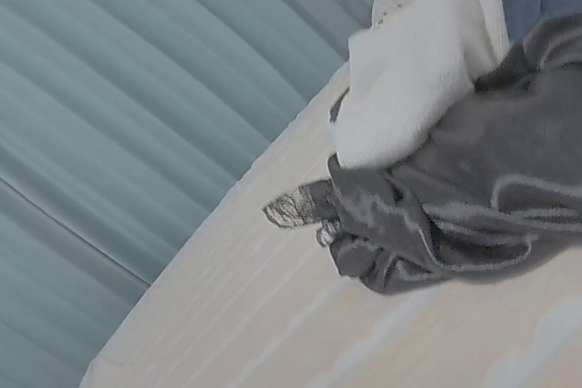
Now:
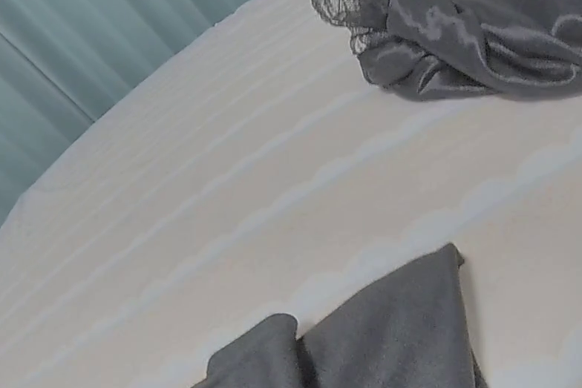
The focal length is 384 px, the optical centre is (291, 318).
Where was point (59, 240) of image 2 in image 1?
out of view
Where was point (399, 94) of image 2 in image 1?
[369, 288]
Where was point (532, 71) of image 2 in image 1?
[485, 250]
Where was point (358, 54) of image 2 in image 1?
[328, 246]
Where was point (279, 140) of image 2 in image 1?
[275, 344]
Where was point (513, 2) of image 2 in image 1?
[449, 172]
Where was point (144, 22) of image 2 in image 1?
[176, 188]
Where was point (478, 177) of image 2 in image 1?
out of view
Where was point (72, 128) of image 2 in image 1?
[130, 293]
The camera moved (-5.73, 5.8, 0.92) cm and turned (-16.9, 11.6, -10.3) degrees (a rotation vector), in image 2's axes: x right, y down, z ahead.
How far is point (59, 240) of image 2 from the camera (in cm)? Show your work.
Same point in image 1: out of view, so can't triangulate
Depth ≈ 47.9 cm
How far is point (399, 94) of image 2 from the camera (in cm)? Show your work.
Same point in image 1: (369, 288)
Lens distortion: too large to triangulate
Depth ≈ 21.9 cm
